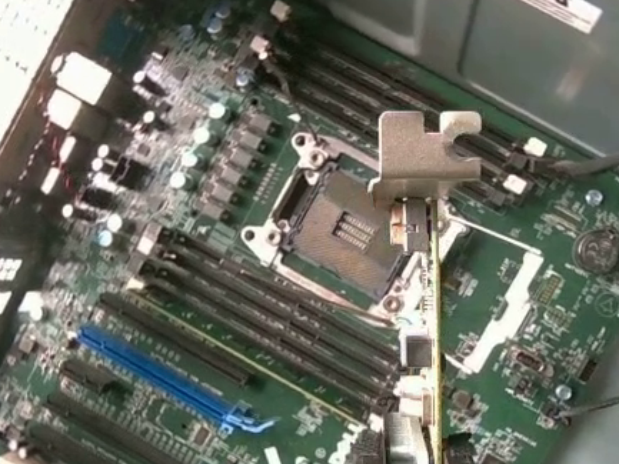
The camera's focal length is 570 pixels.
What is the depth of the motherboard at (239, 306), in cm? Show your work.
True span ≈ 29.3 cm
Opposite edges: (48, 209), (542, 461)
Apparent span = √((542 − 48)² + (461 − 209)²) = 555 px
Depth = focal length × true span ÷ apparent span = 570 × 29.3 ÷ 555 = 30.1 cm
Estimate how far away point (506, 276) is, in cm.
29.0
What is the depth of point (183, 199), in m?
0.298
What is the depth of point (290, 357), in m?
0.293
